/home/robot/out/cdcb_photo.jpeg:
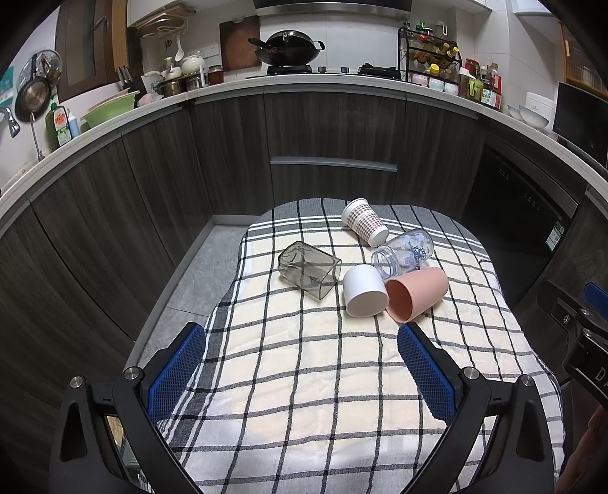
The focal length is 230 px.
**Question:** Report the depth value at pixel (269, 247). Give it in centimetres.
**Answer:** 49.2cm

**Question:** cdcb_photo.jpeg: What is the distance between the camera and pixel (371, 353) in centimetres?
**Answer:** 31.7cm

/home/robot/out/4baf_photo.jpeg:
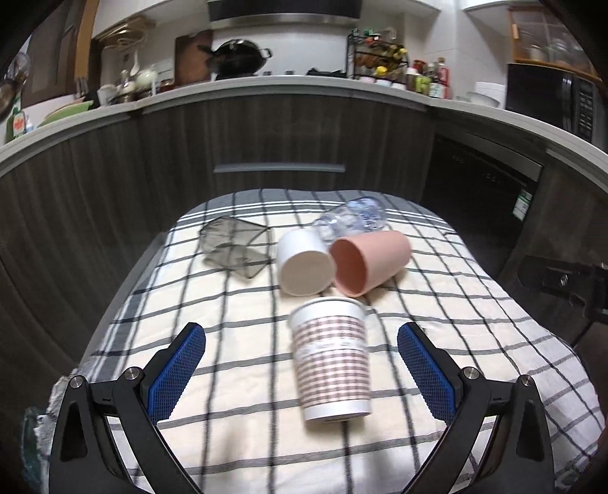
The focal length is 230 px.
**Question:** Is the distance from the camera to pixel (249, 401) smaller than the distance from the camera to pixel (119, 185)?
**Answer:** yep

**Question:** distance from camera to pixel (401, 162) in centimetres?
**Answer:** 95.9cm

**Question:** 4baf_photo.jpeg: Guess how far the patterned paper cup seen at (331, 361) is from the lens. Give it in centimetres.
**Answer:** 15.6cm

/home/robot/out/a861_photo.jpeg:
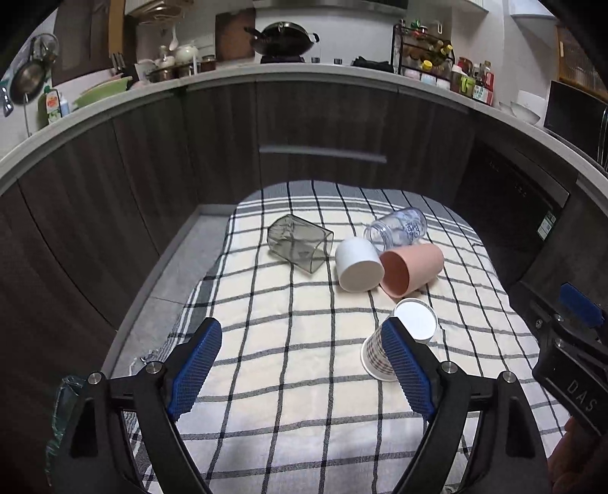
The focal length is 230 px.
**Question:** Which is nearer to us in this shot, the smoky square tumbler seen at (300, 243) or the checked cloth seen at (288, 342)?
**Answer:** the checked cloth

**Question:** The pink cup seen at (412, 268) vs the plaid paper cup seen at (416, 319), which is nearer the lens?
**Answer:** the plaid paper cup

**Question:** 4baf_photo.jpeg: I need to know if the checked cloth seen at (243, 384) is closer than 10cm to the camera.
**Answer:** nope

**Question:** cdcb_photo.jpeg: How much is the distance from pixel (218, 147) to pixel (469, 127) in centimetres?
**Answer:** 118.8cm

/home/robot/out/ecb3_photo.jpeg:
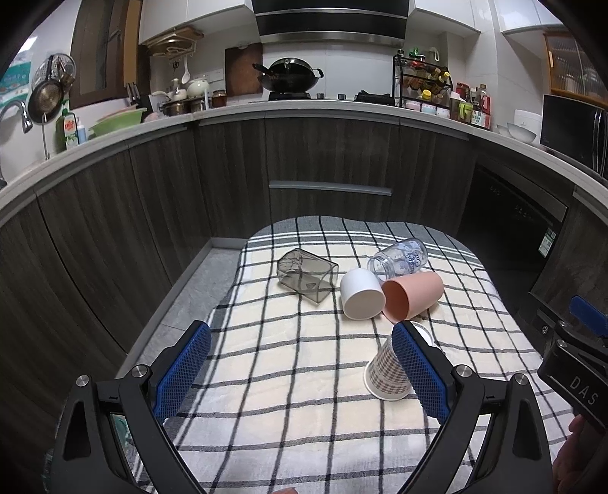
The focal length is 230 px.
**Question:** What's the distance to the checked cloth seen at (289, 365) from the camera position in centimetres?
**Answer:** 30.1cm

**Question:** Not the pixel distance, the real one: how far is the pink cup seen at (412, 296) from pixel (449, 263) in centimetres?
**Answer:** 25.2cm

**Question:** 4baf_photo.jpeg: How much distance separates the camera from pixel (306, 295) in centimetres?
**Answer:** 28.9cm

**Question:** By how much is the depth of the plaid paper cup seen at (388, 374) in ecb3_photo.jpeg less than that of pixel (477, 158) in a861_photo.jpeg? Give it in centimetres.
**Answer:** 52.8cm

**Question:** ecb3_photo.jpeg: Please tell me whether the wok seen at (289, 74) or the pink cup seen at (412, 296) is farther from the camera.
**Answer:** the wok

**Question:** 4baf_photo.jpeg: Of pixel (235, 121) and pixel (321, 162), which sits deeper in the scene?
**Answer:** pixel (321, 162)

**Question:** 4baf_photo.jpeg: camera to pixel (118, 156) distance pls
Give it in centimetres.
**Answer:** 69.1cm

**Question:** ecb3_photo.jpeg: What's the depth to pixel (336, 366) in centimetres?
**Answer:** 29.9cm

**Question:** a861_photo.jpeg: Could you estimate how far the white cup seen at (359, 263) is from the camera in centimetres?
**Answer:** 31.2cm

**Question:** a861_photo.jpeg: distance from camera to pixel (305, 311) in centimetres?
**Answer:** 32.5cm

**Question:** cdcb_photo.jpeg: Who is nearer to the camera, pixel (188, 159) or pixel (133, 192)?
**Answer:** pixel (133, 192)

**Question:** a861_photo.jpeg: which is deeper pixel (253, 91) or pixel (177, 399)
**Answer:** pixel (253, 91)

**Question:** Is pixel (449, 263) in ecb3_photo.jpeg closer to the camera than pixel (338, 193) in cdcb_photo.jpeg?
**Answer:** yep

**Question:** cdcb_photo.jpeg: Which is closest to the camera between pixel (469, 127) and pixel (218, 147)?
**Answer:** pixel (469, 127)

